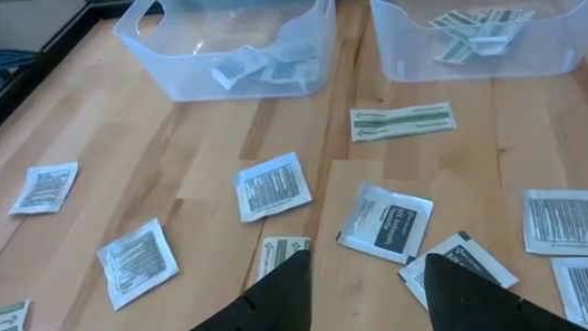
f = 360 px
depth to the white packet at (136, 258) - 275 millimeters
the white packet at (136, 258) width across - 49 millimeters
